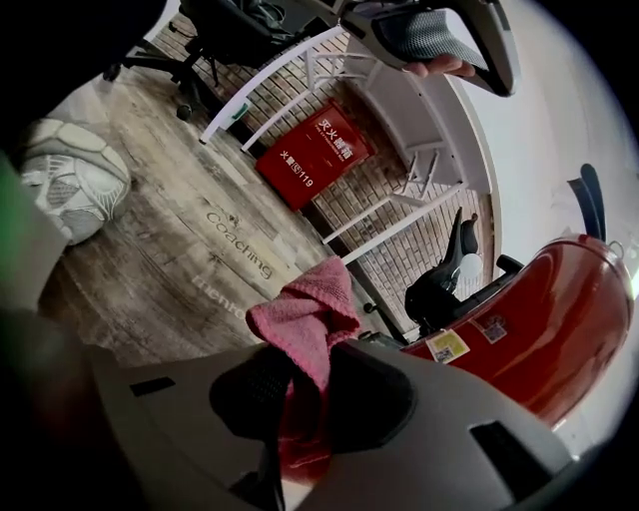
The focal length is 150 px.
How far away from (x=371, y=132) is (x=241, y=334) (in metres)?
1.099

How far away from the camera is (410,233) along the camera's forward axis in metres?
1.011

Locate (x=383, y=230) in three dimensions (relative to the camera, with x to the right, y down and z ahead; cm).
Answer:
(48.1, -21.3, 102.1)

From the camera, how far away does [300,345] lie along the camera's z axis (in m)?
0.076

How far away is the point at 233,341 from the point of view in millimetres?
191

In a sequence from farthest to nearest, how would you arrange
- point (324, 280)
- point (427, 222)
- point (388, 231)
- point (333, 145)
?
point (427, 222)
point (333, 145)
point (388, 231)
point (324, 280)

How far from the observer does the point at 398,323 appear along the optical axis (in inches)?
60.11

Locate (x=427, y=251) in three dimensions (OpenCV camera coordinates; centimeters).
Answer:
(91.6, -7.2, 108.4)

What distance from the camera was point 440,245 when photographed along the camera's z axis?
105.6 centimetres

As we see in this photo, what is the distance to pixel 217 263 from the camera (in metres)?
0.243

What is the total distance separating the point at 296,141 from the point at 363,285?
3.746 ft

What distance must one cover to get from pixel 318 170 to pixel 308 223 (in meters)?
0.337

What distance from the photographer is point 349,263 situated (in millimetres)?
1148

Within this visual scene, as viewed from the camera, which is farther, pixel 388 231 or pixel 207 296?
pixel 388 231

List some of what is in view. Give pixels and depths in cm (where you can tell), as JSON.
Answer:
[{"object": "extinguisher", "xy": [544, 325]}, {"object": "cloth", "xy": [305, 315], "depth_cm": 8.7}, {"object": "grey shoe", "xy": [70, 180]}]

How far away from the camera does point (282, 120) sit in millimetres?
693

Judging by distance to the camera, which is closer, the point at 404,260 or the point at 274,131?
the point at 274,131

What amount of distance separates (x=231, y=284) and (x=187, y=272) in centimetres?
7.8
